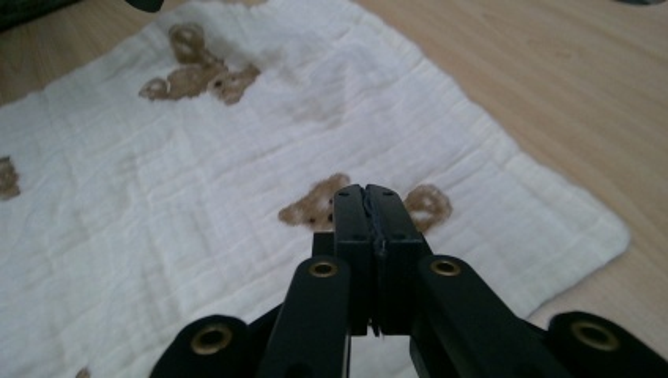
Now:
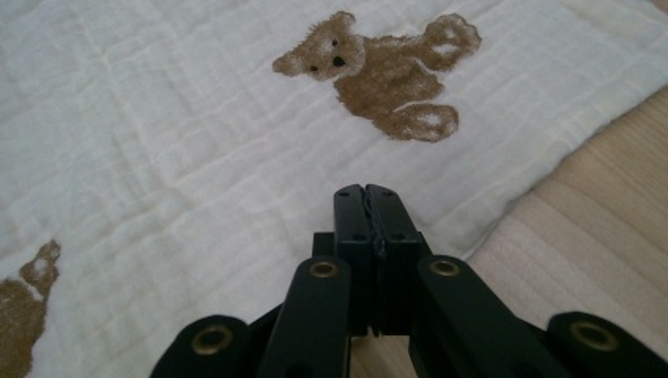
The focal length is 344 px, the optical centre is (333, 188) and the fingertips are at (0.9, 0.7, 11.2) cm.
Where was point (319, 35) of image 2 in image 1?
[319, 192]
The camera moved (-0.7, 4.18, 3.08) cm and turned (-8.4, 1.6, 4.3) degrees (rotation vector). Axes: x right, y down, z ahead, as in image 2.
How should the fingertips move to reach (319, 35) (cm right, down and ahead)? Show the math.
In image 1: (319, 192)
Lens distortion: small
Without the rotation = (319, 192) rotated by (8.4, -1.6, -4.3) degrees = (308, 143)
Parallax in y = 143 − 35 = 108 px
Pixels from centre = 143 − 188 = -45 px
Depth = (focal length × move down − pixels from centre × move ahead) ÷ parallax = (344 × 4.18 − (-45) × 3.08) ÷ 108 = (1437.92 − (-138.6)) ÷ 108 = 1576.52 ÷ 108 = 14.6 cm
Right of the camera = (x − centre x) × depth ÷ focal length = (319 − 333) × 14.6 ÷ 344 = -0.6 cm
Down from the camera = (y − centre y) × depth ÷ focal length = (35 − 188) × 14.6 ÷ 344 = -6.5 cm
Offset = (right, down, depth) − fingertips = (-0.6, -6.5, 14.6) − (0.9, 0.7, 11.2) = (-1.5, -7.2, 3.4) cm
Between the fingers? no
